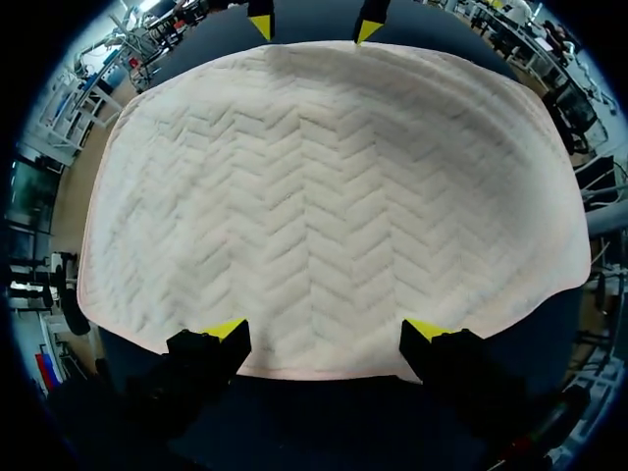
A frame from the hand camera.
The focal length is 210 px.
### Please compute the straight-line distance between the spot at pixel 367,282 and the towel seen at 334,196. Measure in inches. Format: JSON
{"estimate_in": 2.1}

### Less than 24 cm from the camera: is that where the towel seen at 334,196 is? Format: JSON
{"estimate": true}

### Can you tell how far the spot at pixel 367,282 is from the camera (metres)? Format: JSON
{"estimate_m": 0.116}

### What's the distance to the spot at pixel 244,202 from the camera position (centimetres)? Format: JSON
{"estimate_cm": 12.2}

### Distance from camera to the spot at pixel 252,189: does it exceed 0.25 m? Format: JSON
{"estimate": false}

